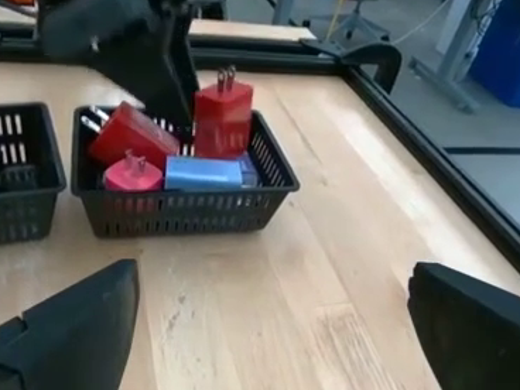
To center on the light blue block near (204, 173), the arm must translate left.
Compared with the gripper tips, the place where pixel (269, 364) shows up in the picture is lower.
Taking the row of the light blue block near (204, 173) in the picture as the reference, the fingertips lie below it.
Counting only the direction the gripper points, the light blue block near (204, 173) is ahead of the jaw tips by 21.4 centimetres.
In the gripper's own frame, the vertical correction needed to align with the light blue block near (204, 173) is 4.1 centimetres down.
